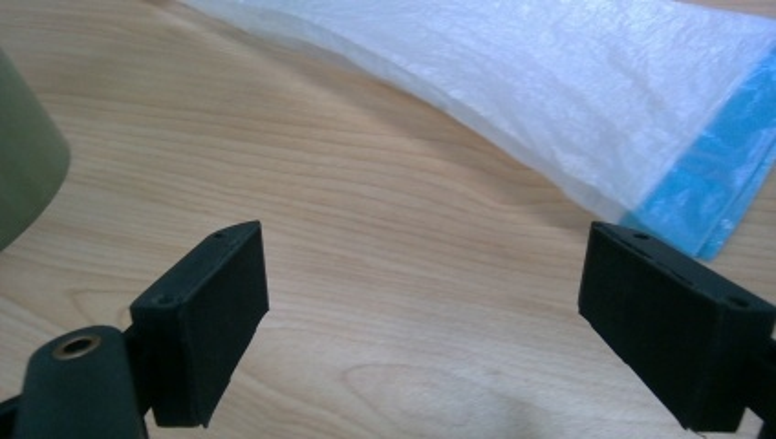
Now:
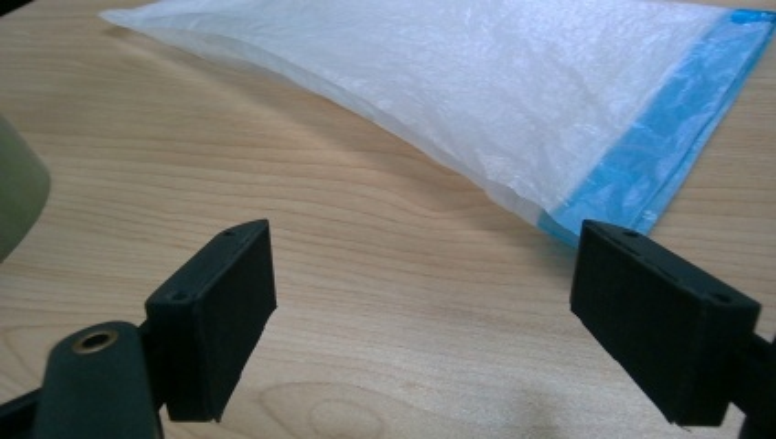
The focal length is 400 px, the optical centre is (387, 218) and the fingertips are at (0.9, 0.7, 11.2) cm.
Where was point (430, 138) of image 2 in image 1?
[506, 131]
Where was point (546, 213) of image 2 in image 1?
[630, 214]
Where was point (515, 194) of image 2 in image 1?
[597, 193]
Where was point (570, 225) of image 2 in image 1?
[654, 228]
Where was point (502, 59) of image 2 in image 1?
[565, 57]
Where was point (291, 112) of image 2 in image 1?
[349, 95]
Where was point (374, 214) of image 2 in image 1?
[442, 203]
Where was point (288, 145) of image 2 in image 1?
[348, 128]
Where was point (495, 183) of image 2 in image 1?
[574, 181]
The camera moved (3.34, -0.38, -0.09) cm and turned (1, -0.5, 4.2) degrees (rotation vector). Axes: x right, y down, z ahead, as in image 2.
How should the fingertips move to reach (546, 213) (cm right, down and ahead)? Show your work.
Match in image 1: (630, 214)
Lens distortion: small
With the camera's turn undone = (630, 214) rotated by (-1, 0.5, -4.2) degrees = (634, 203)
Shift in x = 634 - 546 = 88 px
Pixels from centre = 634 - 387 = 247 px
Depth = (focal length × move right - pixels from centre × move ahead) / shift = (400 × 3.34 - 247 × (-0.09)) / 88 = (1336 - (-22.23)) / 88 = 1358.23 / 88 = 15.4 cm
Right of the camera = (x - centre x) × depth / focal length = (546 - 387) × 15.4 / 400 = 6.1 cm
Down from the camera = (y - centre y) × depth / focal length = (213 - 218) × 15.4 / 400 = -0.2 cm
Offset = (right, down, depth) - fingertips = (6.1, -0.2, 15.4) - (0.9, 0.7, 11.2) = (5.2, -0.9, 4.2) cm
Would closing now pinch that exact spot? no
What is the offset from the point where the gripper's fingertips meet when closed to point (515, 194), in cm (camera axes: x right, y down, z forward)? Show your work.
Match in image 1: (597, 193)
Lens distortion: small
With the camera's turn undone = (597, 193) rotated by (-1, 0.5, -4.2) degrees = (599, 184)
Shift in x = 599 - 515 = 84 px
Pixels from centre = 599 - 387 = 212 px
Depth = (focal length × move right - pixels from centre × move ahead) / shift = (400 × 3.34 - 212 × (-0.09)) / 84 = (1336 - (-19.08)) / 84 = 1355.08 / 84 = 16.1 cm
Right of the camera = (x - centre x) × depth / focal length = (515 - 387) × 16.1 / 400 = 5.2 cm
Down from the camera = (y - centre y) × depth / focal length = (194 - 218) × 16.1 / 400 = -1.0 cm
Offset = (right, down, depth) - fingertips = (5.2, -1.0, 16.1) - (0.9, 0.7, 11.2) = (4.3, -1.7, 4.9) cm
Would closing now pinch that exact spot? no
